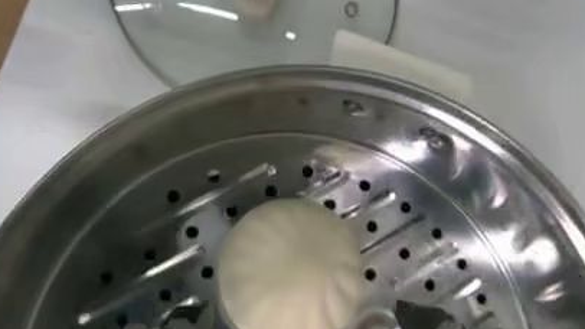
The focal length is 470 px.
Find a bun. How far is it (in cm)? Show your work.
Position in the image: (293, 276)
Edge pixels: (223, 241), (354, 310)
Size in the image = sqrt((354 - 223)^2 + (310 - 241)^2) = 148 px
Actual size: about 7.2 cm
Distance = focal length * actual size / size in the image = 470 * 7.2 / 148 = 22.9 cm
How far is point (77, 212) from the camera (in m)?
0.217
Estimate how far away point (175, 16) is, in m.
0.436
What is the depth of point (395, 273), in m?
0.268
